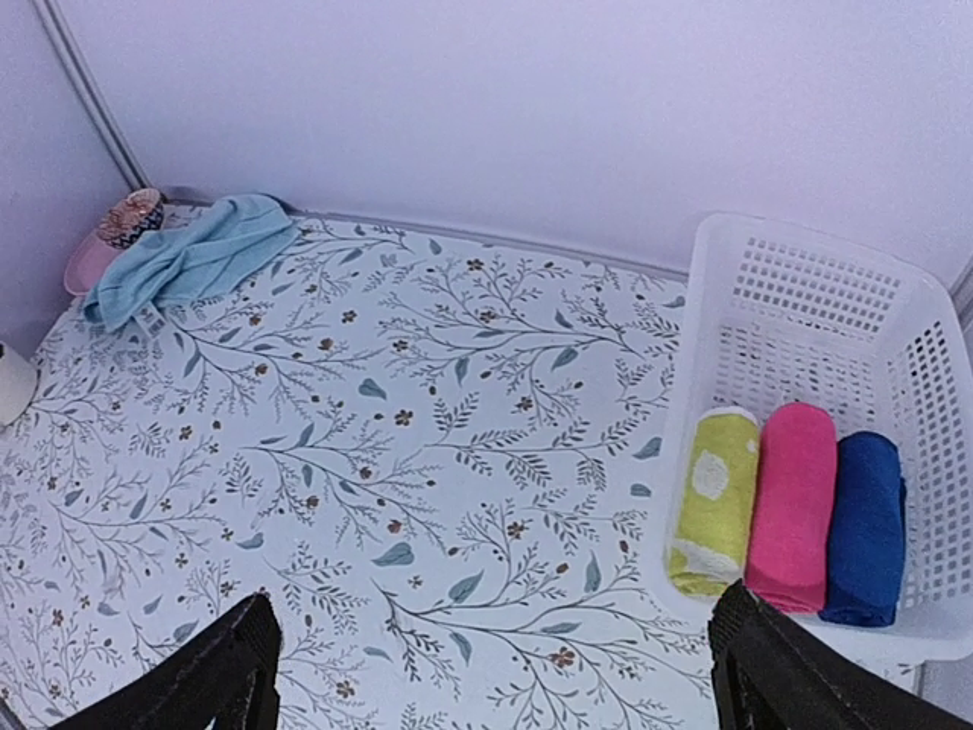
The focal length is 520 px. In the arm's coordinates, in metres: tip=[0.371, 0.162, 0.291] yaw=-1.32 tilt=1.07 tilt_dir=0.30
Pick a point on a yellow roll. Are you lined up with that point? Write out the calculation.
Yellow roll: pixel (715, 495)
Spot straight below the gripper: (532, 668)
Error right in the image: about 0.132 m
Error up in the image: about 0.099 m
Image right, in the arm's axes = (cos(yaw), sin(yaw)) = (cos(-1.32), sin(-1.32)) = (0.248, -0.969)
Image up, in the arm's axes = (-sin(yaw), cos(yaw)) = (0.969, 0.248)
Move = error right * image right + error up * image up = 0.132 * (0.248, -0.969) + 0.099 * (0.969, 0.248) = (0.129, -0.103) m
Target = tip + move = (0.371, 0.162) + (0.129, -0.103) = (0.500, 0.059) m
Length of the move = sqrt(0.129^2 + (-0.103)^2) = 0.165 m
Lined up (within 0.02 m)? 0.165 >= 0.02, so no
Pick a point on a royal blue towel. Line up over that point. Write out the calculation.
Royal blue towel: pixel (864, 525)
Spot straight below the gripper: (532, 668)
Error right in the image: about 0.245 m
Error up in the image: about 0.058 m
Image right, in the arm's axes = (cos(yaw), sin(yaw)) = (cos(-1.32), sin(-1.32)) = (0.248, -0.969)
Image up, in the arm's axes = (-sin(yaw), cos(yaw)) = (0.969, 0.248)
Move = error right * image right + error up * image up = 0.245 * (0.248, -0.969) + 0.058 * (0.969, 0.248) = (0.117, -0.223) m
Target = tip + move = (0.371, 0.162) + (0.117, -0.223) = (0.488, -0.061) m
Length of the move = sqrt(0.117^2 + (-0.223)^2) = 0.252 m
Lined up already (within 0.02 m)? 0.252 >= 0.02, so no
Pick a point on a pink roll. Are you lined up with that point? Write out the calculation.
Pink roll: pixel (794, 502)
Spot straight below the gripper: (532, 668)
Error right in the image: about 0.190 m
Error up in the image: about 0.085 m
Image right, in the arm's axes = (cos(yaw), sin(yaw)) = (cos(-1.32), sin(-1.32)) = (0.248, -0.969)
Image up, in the arm's axes = (-sin(yaw), cos(yaw)) = (0.969, 0.248)
Move = error right * image right + error up * image up = 0.190 * (0.248, -0.969) + 0.085 * (0.969, 0.248) = (0.129, -0.163) m
Target = tip + move = (0.371, 0.162) + (0.129, -0.163) = (0.500, -0.001) m
Length of the move = sqrt(0.129^2 + (-0.163)^2) = 0.208 m
Lined up (within 0.02 m)? 0.208 >= 0.02, so no
